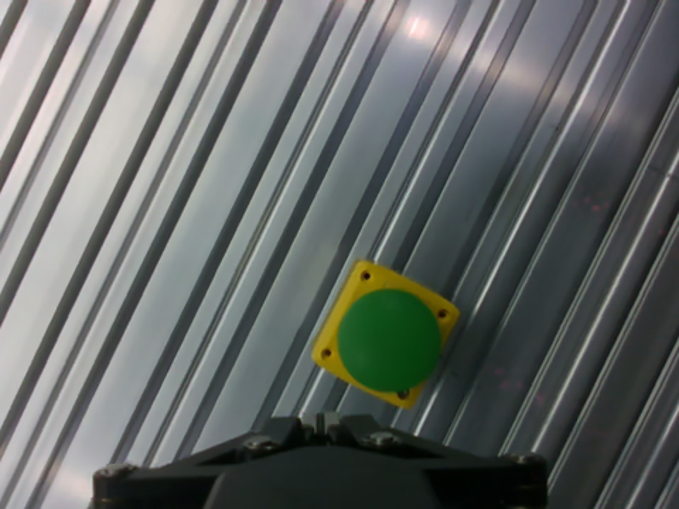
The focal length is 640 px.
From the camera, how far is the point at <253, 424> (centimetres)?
about 45 centimetres
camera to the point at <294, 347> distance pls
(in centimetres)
about 45 centimetres
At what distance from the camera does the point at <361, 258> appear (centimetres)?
about 45 centimetres
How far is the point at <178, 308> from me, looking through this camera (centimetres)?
about 45 centimetres
